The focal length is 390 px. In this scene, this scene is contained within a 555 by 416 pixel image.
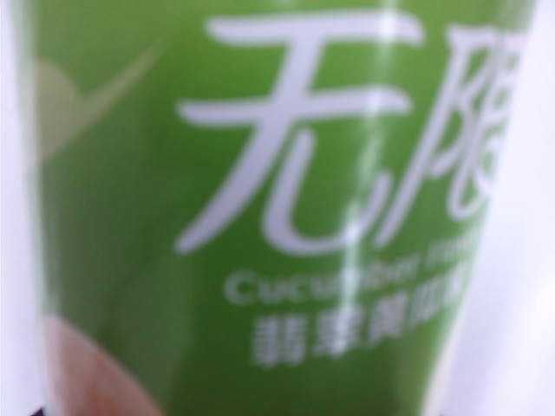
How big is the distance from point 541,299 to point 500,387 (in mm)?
31

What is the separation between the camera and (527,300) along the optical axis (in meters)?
0.113

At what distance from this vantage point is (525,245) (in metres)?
0.109

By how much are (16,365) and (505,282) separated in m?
0.149

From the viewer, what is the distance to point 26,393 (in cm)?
12.5

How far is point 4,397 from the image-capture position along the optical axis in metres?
0.126

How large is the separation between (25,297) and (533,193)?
14.5 centimetres

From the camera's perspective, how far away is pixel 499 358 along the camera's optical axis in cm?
11.8

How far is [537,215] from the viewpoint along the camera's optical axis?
0.106 m

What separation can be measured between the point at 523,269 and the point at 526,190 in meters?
0.023

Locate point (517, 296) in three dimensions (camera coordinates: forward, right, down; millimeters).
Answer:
(113, 66, 25)

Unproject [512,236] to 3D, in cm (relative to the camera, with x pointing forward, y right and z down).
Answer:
(10.8, 6.2, 0.7)

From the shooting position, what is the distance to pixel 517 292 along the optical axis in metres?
0.113

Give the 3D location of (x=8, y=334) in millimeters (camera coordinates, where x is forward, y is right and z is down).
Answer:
(120, -84, 38)

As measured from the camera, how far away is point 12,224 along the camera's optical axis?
110mm

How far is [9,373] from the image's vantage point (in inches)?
4.86

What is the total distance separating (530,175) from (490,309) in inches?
1.57
